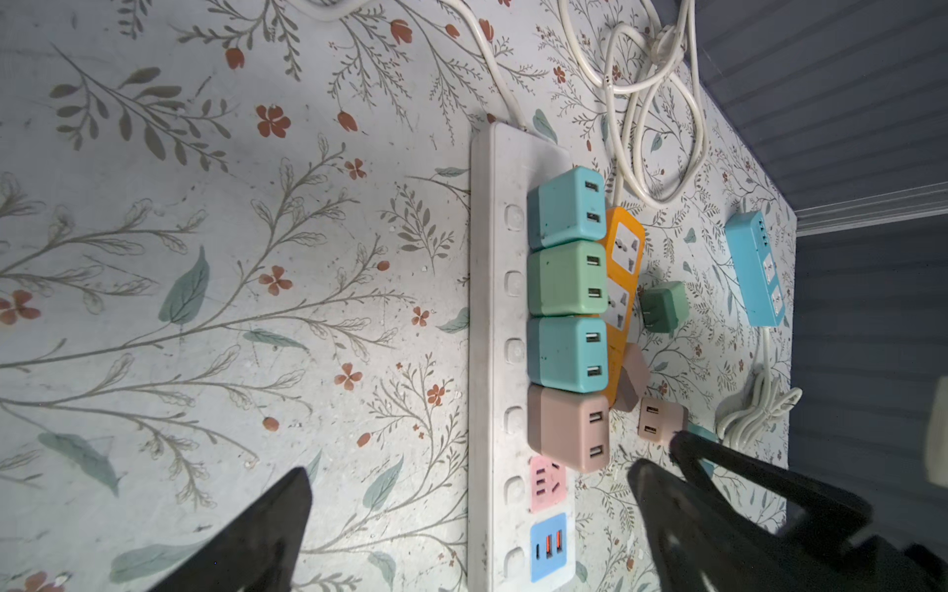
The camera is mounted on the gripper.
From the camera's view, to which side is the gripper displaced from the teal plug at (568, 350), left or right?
left

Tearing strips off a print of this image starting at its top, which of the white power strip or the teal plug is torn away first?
the white power strip

